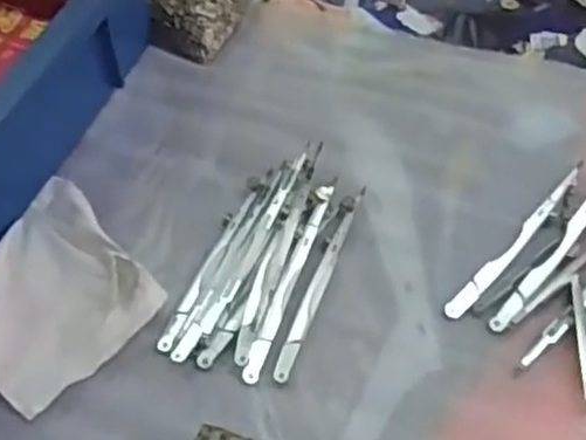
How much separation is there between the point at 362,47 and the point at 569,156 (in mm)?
131

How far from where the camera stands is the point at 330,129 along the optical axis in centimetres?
42.5

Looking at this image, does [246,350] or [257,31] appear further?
[257,31]

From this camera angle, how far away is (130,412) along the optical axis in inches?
13.27

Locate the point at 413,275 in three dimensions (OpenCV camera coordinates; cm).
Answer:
(5.5, 2.5, 37.4)

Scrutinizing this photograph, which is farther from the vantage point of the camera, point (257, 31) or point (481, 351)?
point (257, 31)

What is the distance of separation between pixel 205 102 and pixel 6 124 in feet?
0.408

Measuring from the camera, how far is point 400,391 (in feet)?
1.115

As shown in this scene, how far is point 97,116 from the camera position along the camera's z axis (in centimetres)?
44.3

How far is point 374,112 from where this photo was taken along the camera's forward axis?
430 mm

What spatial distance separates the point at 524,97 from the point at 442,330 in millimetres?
147

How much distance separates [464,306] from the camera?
14.18 inches

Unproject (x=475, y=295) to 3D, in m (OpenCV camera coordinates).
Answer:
(0.081, 0.033, 0.362)

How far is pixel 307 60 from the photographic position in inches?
18.08

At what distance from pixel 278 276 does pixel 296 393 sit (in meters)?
0.054

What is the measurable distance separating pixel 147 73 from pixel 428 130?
0.527 feet

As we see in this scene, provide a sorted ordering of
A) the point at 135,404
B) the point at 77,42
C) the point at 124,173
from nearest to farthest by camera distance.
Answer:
the point at 135,404, the point at 77,42, the point at 124,173

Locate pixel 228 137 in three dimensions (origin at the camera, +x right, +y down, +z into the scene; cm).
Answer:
(-3.4, -4.3, 42.8)

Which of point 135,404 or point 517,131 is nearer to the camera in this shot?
point 135,404

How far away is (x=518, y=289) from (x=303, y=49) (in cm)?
19.1

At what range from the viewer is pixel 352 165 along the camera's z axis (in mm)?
411

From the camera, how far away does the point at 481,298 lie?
361mm

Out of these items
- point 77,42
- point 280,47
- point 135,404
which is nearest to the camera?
point 135,404
